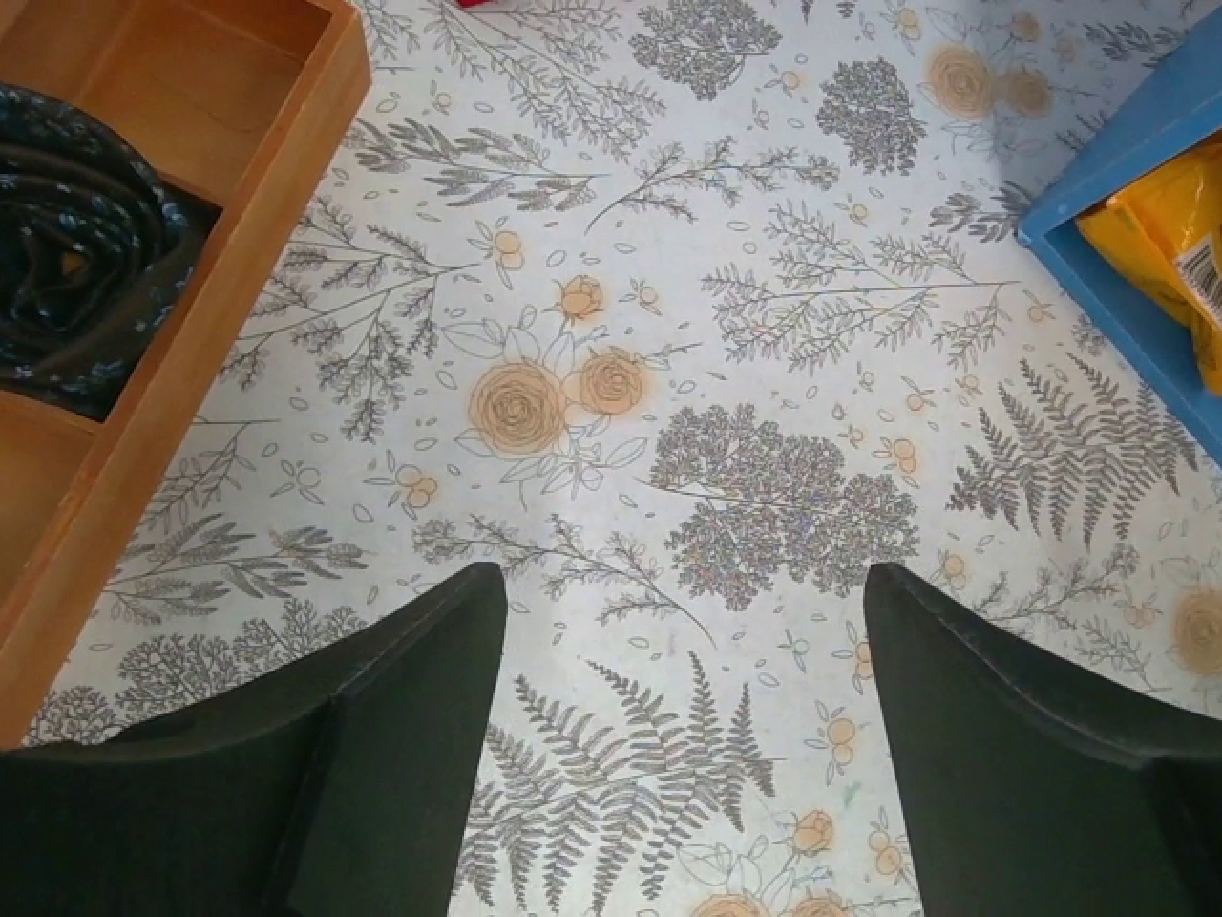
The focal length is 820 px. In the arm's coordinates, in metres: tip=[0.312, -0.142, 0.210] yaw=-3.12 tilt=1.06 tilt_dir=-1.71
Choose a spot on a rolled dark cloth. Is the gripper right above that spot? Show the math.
Rolled dark cloth: pixel (21, 249)
Where the gripper would land: (556, 585)
Error right in the picture ≈ -0.185 m
Error up in the picture ≈ 0.108 m
Picture right, in the arm's axes = (cos(yaw), sin(yaw)) = (cos(-3.12), sin(-3.12)) = (-1.000, -0.022)
Picture up, in the arm's axes = (-sin(yaw), cos(yaw)) = (0.022, -1.000)
Move = error right × picture right + error up × picture up = -0.185 × (-1.000, -0.022) + 0.108 × (0.022, -1.000) = (0.187, -0.104) m
New position = tip + move = (0.312, -0.142) + (0.187, -0.104) = (0.499, -0.246) m
Distance to move = √(0.187² + (-0.104)²) = 0.214 m
Lined up (within 0.02 m)? 0.214 ≥ 0.02, so no
